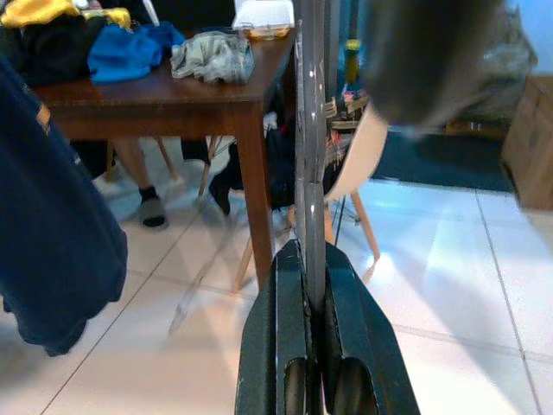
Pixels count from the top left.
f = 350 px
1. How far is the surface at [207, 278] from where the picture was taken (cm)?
126.9 cm
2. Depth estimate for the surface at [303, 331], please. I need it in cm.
6.9 cm
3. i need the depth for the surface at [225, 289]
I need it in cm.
122.1 cm
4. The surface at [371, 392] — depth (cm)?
6.2 cm
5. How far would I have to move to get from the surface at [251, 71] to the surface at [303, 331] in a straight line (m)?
0.727 m
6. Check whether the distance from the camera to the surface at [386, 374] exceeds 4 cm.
yes
